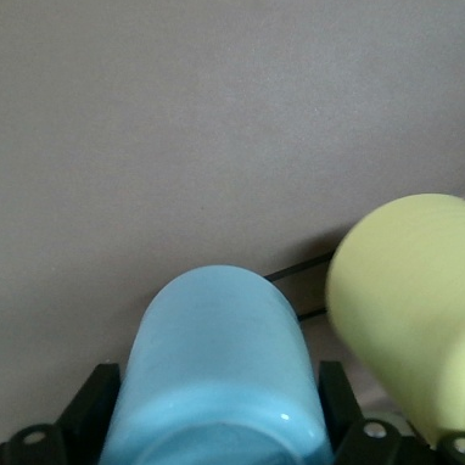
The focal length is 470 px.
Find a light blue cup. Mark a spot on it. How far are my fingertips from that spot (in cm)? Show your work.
Where the fingertips would meet: pixel (220, 382), depth ≈ 16.4 cm
Light blue cup: pixel (217, 412), depth ≈ 10.8 cm
Ahead = object depth - fingertip depth = 10.8 - 16.4 = -5.6 cm
Right of the fingertips ≈ 0.3 cm
Down from the fingertips ≈ -1.4 cm
Straight-line distance = sqrt(ahead^2 + right^2 + down^2) = sqrt((-5.6)^2 + 0.3^2 + (-1.4)^2) = 5.8 cm
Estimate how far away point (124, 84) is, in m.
0.259
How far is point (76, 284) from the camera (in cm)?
25.9
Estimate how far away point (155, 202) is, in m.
0.262
